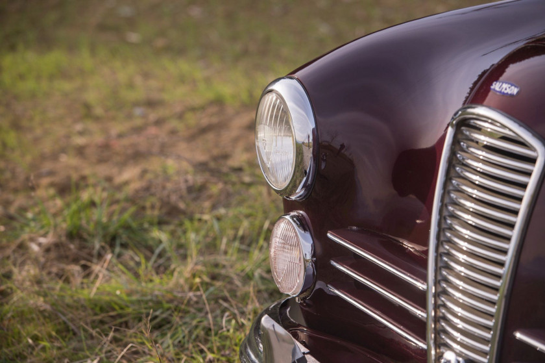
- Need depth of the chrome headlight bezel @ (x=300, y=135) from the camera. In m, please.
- 1.29m.
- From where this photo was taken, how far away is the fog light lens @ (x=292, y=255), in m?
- 1.35m.
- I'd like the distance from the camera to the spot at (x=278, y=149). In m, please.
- 1.34m.
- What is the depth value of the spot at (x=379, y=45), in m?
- 1.34m.
